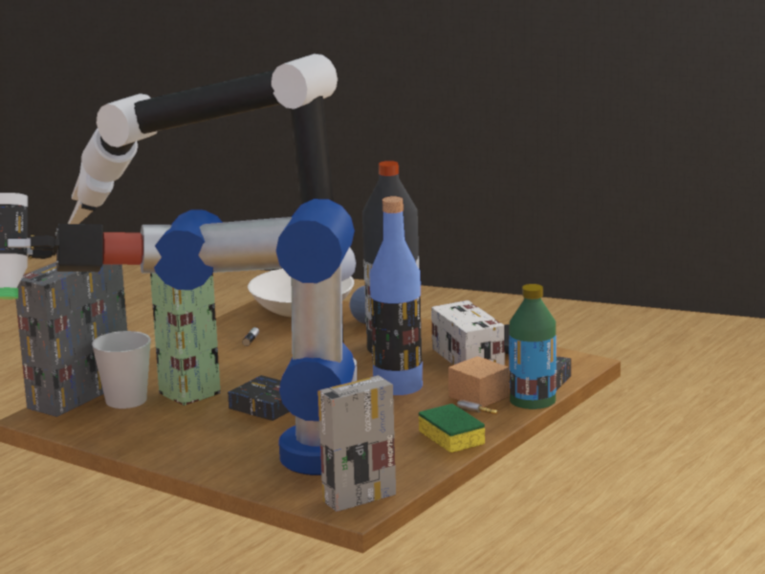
Operator: Tell me how far into the scene the box located at x=185, y=341 sits, measured from the camera.
Robot: 2.77m.
Operator: How far is the bottle located at x=396, y=306 away from the plug located at x=474, y=407?
Robot: 0.19m.
Operator: What's the depth of the bottle located at x=396, y=306 in this frame?
Robot: 2.77m.
Operator: is the plug located at x=474, y=407 more distant from the lens than pixel x=746, y=243
Robot: No.
Operator: Work out how much farther pixel x=454, y=297 lies from the camera than pixel x=434, y=561 does.
Robot: 1.59m.
Operator: How much distance separates the camera from pixel x=346, y=482?
Robot: 2.44m.
